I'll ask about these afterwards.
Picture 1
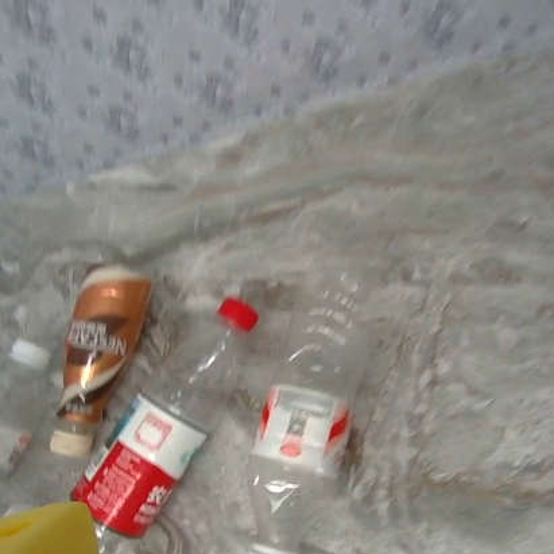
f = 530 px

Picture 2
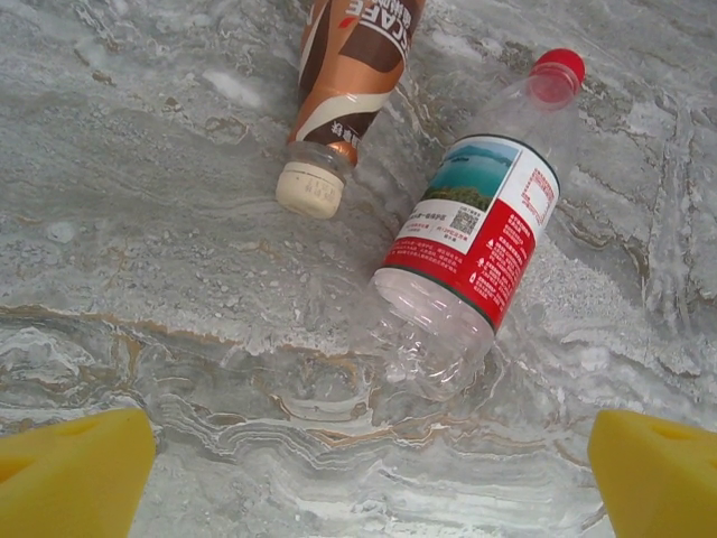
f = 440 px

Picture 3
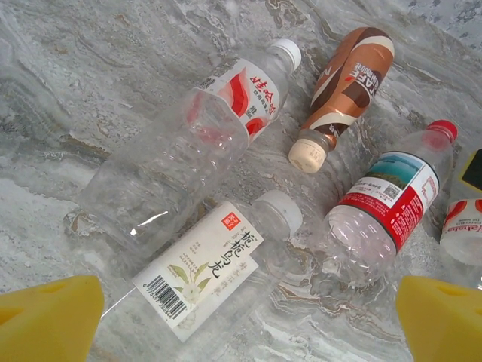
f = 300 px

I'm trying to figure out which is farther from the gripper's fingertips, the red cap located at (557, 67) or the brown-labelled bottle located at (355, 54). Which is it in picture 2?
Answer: the red cap
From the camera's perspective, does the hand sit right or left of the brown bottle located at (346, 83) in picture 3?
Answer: left
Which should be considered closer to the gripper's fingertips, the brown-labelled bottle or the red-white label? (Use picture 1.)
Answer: the red-white label
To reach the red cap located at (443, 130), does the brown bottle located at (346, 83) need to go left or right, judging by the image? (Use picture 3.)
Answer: right
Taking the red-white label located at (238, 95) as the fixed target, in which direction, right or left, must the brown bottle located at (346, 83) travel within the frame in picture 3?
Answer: left
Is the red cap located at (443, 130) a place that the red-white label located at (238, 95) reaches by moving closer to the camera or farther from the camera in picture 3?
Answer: farther
